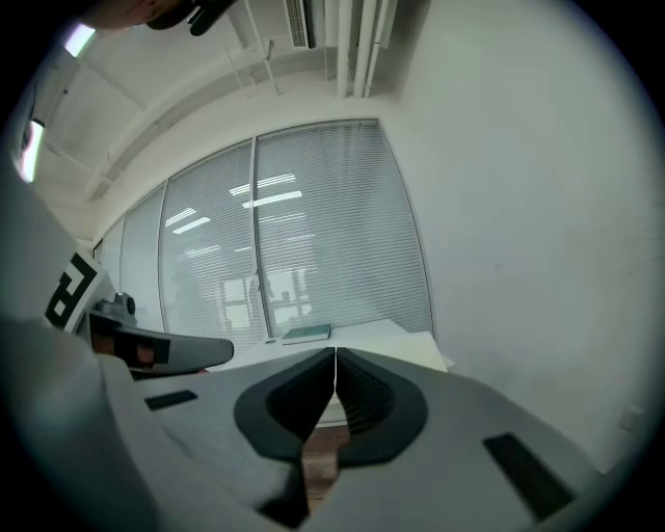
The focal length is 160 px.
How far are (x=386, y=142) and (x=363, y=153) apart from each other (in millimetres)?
247

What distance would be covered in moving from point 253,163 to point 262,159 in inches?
3.56

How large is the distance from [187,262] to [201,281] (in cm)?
23.8

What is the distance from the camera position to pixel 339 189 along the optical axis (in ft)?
3.444

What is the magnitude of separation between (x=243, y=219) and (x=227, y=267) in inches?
14.63

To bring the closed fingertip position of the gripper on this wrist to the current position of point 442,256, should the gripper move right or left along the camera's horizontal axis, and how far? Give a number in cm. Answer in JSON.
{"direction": "right", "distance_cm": 70.2}

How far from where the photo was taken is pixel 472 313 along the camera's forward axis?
819 mm

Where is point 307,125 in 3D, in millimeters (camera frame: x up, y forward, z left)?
(1282, 1126, 244)

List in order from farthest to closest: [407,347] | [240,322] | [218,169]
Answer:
1. [218,169]
2. [240,322]
3. [407,347]

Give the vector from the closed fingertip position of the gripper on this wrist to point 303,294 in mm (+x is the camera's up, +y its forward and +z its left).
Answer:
(-123, 873, 185)

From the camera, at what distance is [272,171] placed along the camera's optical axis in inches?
42.84

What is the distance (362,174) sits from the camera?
41.71 inches

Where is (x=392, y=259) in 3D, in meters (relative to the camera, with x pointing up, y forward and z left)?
(0.050, 0.985, -0.378)

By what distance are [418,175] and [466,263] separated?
694mm

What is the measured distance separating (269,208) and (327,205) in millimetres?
423

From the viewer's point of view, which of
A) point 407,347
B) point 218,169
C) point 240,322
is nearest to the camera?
point 407,347

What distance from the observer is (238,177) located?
1.092m

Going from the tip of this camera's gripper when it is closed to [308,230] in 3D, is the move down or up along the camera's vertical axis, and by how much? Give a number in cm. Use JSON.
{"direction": "up", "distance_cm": 29.8}

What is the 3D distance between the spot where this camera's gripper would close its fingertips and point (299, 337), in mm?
779

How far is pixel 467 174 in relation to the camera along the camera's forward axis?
2.508 feet

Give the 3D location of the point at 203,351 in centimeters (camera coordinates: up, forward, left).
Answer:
(-8.0, 11.1, 12.3)

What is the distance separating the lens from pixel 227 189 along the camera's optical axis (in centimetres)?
108.4

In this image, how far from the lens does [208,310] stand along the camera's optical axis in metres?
0.989

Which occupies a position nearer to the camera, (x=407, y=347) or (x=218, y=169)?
(x=407, y=347)

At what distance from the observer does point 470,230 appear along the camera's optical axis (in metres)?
0.831

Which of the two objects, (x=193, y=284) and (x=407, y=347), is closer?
(x=407, y=347)

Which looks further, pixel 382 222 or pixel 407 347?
pixel 382 222
